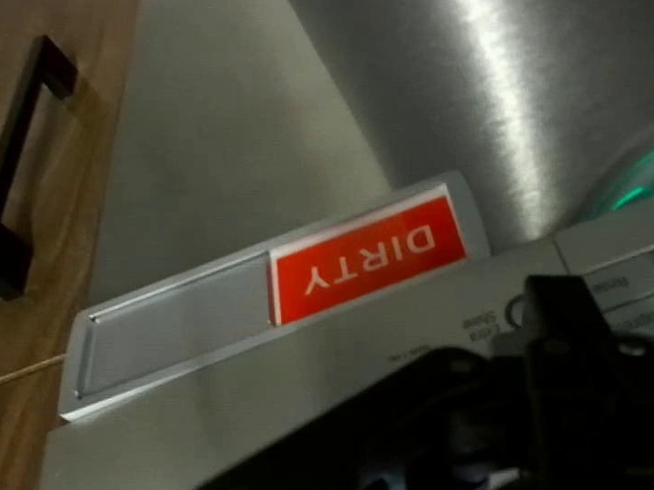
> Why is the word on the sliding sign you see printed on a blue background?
It isn't blue; the word is printed on a red background.
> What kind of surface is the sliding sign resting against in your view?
A silvery metal appliance surface
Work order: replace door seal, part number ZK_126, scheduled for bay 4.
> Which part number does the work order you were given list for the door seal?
The work order lists part number ZK_126 for the door seal.
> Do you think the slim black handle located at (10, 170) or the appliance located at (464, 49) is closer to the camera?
The appliance.
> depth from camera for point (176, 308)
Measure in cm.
~28.6 centimetres.
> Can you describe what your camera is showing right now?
I see a brushed-metal appliance with a grey sliding sign on it that reads DIRTY in white letters on red, appearing upside down. To the left is a brown wood-look panel with a dark handle, and a green glow shows at the right. Part of a black gripper covers the lower right.
